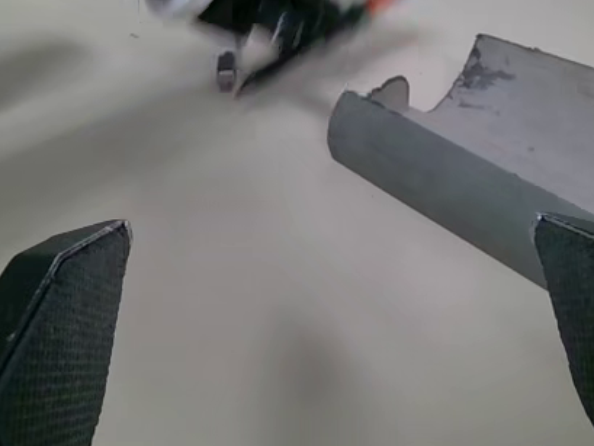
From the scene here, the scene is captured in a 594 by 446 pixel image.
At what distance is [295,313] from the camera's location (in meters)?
0.212

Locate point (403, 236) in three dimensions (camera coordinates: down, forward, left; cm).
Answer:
(0.5, 24.6, -4.5)

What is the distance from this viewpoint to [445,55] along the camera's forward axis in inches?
14.74

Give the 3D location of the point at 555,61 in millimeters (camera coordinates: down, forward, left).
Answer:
(-82, 293, -132)

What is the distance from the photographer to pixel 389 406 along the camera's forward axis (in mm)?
182

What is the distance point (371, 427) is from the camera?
17.7cm

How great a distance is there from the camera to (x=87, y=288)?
0.080m

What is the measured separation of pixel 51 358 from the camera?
0.067m

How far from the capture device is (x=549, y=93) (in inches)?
11.56

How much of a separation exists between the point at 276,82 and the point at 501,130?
0.442 ft

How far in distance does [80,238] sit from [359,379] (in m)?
0.130

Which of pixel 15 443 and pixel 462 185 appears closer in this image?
pixel 15 443

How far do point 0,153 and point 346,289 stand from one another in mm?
213

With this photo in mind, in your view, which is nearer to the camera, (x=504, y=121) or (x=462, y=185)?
(x=462, y=185)

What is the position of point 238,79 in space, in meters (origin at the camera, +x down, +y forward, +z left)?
(-0.089, 0.349, 0.036)

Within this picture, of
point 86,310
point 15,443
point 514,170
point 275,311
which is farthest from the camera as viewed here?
point 514,170

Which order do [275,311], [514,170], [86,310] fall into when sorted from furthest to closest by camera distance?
1. [514,170]
2. [275,311]
3. [86,310]

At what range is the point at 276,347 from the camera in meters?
0.200

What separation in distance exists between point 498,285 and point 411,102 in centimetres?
14.4

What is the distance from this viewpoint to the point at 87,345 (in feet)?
0.258

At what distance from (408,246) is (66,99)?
238 millimetres

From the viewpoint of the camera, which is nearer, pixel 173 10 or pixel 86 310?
pixel 86 310

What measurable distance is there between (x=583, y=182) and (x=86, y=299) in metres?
0.250
